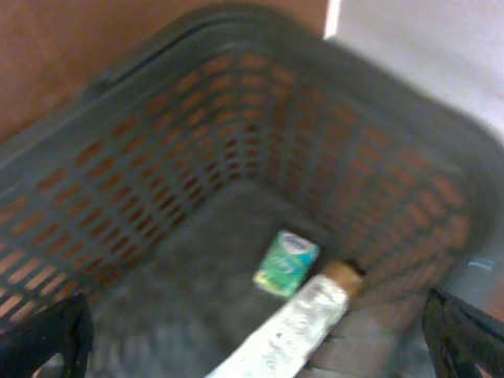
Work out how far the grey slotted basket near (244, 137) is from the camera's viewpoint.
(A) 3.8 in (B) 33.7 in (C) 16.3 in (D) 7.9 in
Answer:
C
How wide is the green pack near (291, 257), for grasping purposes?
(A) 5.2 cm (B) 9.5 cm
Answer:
A
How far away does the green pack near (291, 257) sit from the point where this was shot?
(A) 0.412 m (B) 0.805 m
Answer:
A
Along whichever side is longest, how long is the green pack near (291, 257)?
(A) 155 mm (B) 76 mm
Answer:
B
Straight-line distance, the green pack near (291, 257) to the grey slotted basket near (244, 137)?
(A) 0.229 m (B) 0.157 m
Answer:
B
